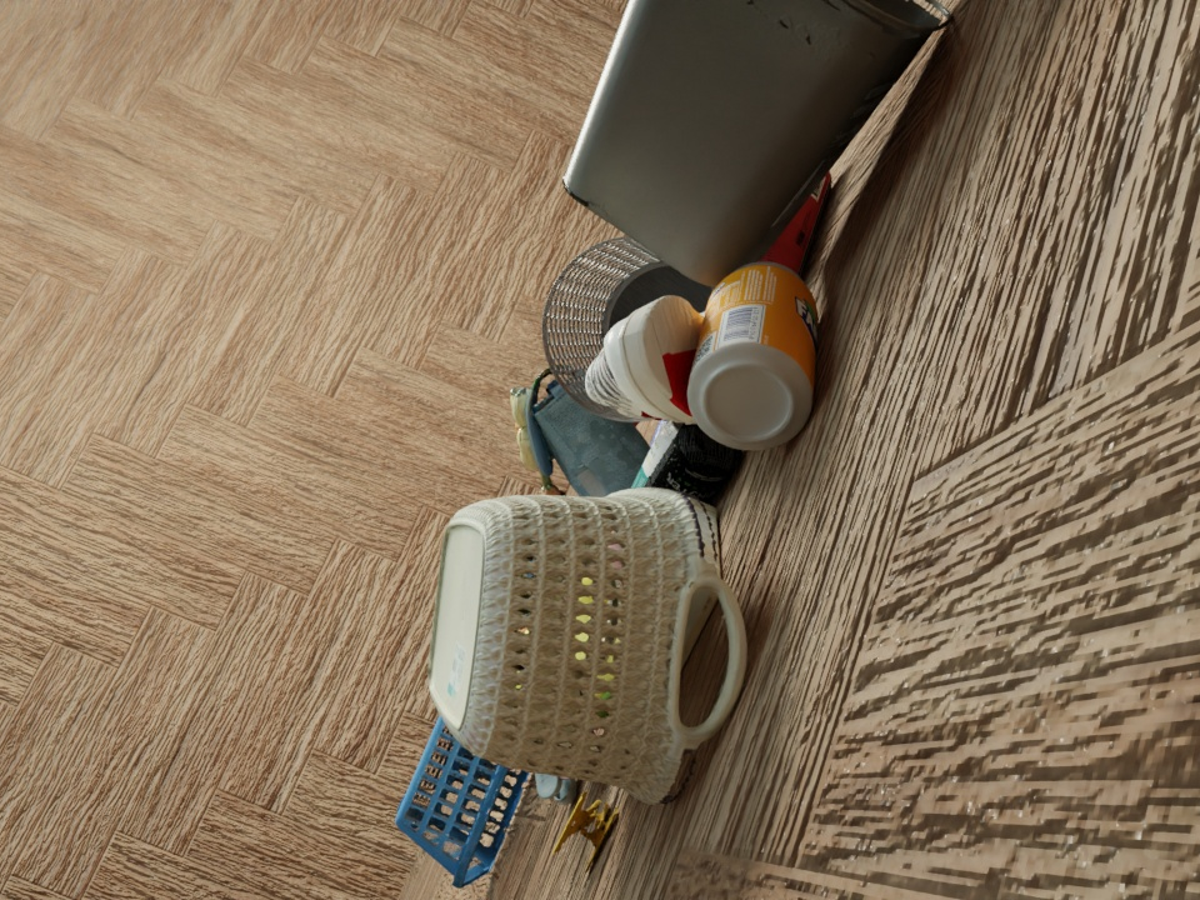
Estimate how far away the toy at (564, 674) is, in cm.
94.3
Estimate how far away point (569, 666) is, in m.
0.638
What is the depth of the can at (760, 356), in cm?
77.2
